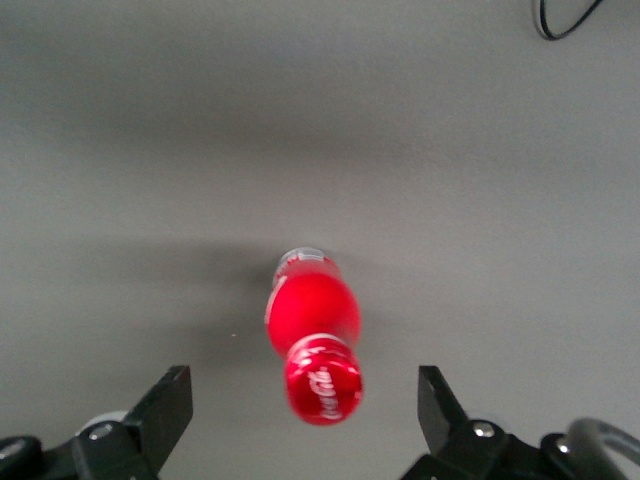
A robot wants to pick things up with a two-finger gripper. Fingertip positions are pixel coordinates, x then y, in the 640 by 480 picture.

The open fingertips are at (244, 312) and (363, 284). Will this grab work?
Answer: No

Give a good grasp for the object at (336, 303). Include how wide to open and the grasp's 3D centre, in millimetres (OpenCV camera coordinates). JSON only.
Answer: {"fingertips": [[254, 354], [371, 326]], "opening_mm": 51, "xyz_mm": [-4, 42, 163]}

